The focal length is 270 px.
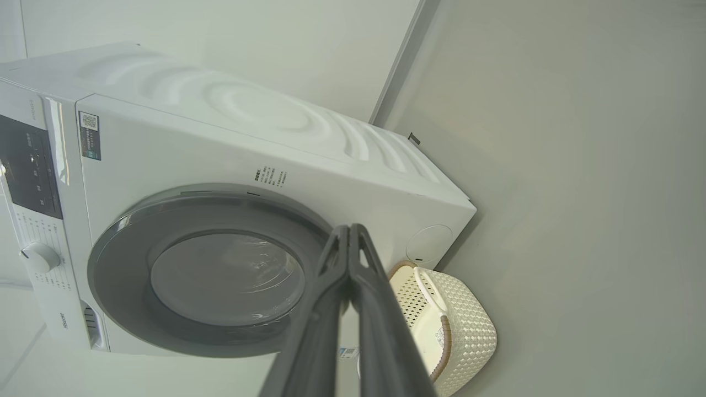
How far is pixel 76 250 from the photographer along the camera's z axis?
1.393ft

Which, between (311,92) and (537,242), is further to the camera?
(311,92)

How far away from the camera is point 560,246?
424mm

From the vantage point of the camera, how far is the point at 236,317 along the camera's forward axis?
2.052 ft

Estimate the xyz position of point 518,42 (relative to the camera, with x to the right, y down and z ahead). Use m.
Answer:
(0.378, -0.349, 0.603)

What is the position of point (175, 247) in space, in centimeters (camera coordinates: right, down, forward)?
(-29.0, 8.2, 44.8)

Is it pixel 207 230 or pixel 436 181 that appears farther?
pixel 436 181

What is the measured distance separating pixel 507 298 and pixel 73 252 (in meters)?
0.74

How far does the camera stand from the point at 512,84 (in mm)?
594

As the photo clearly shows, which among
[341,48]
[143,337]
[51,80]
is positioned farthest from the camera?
[341,48]

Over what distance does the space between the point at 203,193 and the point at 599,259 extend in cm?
56.6

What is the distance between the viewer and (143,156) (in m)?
0.37

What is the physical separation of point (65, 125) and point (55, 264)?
0.847ft

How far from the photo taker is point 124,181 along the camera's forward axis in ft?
1.25

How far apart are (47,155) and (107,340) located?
409mm

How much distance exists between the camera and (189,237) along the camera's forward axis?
1.439 feet

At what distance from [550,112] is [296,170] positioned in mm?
473

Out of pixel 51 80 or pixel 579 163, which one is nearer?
pixel 51 80

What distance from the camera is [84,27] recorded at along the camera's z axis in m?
0.74

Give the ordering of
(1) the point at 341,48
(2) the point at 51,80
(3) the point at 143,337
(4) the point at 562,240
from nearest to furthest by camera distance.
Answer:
(2) the point at 51,80
(4) the point at 562,240
(3) the point at 143,337
(1) the point at 341,48

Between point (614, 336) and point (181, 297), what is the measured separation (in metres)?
0.72

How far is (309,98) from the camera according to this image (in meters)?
0.97

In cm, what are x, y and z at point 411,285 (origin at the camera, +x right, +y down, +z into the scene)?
(13.7, 19.9, 61.6)
